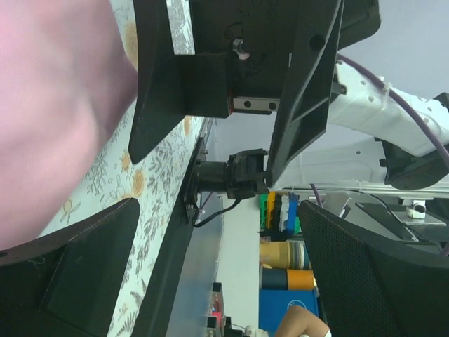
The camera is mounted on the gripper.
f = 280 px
Moving forward 10 cm along where it's aimed, does the hand stay short of the pink cloth at pixel (x=69, y=77)?
=> No.
remaining TCP advance to the floral cloth at pixel (x=153, y=180)?
=> Close to 12.8 cm.
You're trying to reach the floral cloth at pixel (x=153, y=180). Move left or right?
=> That's left.
